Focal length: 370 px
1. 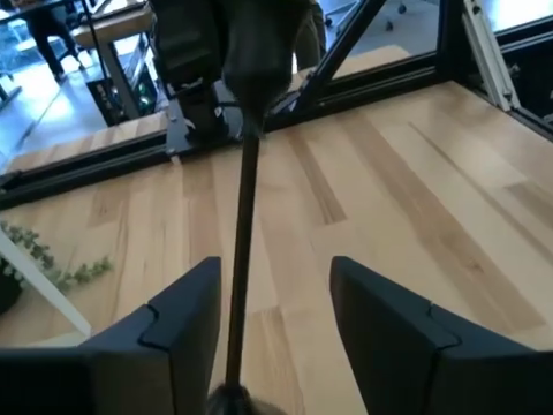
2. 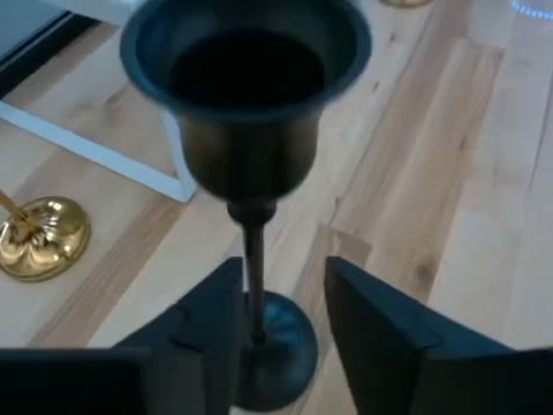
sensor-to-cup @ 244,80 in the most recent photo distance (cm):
6.9
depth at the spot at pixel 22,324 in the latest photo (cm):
21.6
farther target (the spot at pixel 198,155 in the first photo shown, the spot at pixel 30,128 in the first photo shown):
spot at pixel 30,128 in the first photo shown
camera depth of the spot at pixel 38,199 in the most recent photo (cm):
26.0
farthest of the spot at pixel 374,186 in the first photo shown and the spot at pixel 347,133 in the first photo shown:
spot at pixel 347,133 in the first photo shown
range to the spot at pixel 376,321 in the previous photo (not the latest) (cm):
7.9
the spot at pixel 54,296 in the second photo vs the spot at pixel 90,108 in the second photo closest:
spot at pixel 54,296 in the second photo
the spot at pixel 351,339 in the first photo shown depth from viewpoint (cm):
9.2
